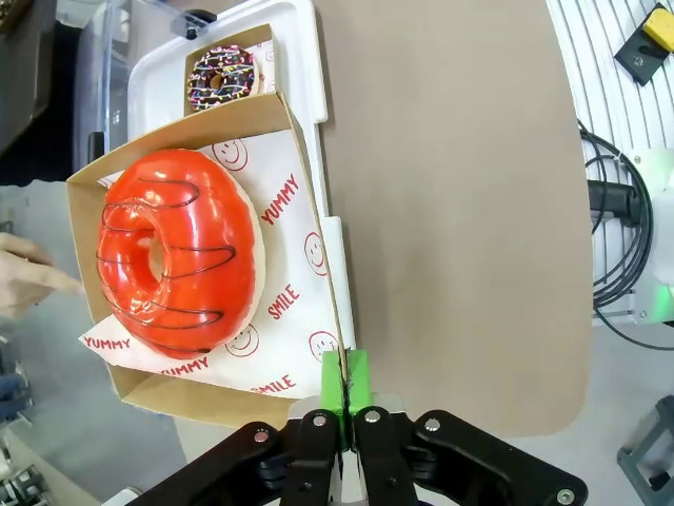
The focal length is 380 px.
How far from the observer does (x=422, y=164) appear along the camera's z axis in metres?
0.365

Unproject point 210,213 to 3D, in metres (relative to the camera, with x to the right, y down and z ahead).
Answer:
(-0.046, -0.016, 0.133)

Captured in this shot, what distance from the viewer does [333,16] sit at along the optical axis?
374mm

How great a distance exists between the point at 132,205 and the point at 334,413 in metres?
0.112

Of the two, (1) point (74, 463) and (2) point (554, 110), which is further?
(1) point (74, 463)

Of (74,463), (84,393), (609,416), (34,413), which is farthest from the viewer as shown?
(34,413)

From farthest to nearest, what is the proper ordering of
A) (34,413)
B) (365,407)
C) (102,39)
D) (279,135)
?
(34,413) > (102,39) > (279,135) > (365,407)

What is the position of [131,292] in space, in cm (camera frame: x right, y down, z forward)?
(-8.8, 1.5, 14.7)

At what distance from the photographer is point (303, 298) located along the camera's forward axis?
15.7cm

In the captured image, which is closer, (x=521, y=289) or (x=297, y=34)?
(x=521, y=289)

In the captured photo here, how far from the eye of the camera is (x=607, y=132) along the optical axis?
40.4 centimetres

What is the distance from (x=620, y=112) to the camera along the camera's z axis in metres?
0.392

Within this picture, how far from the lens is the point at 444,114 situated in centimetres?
35.0

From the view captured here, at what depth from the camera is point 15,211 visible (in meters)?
2.434

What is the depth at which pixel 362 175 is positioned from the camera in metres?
0.388

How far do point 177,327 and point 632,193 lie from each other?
510 mm

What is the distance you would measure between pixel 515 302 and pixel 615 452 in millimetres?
1185

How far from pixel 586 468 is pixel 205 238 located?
1.479 m

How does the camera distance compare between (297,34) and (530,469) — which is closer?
(530,469)

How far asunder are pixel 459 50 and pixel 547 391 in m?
0.367

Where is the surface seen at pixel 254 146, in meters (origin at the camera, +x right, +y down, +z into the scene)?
(-0.034, -0.046, 0.150)

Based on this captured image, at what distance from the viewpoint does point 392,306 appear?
0.394 m
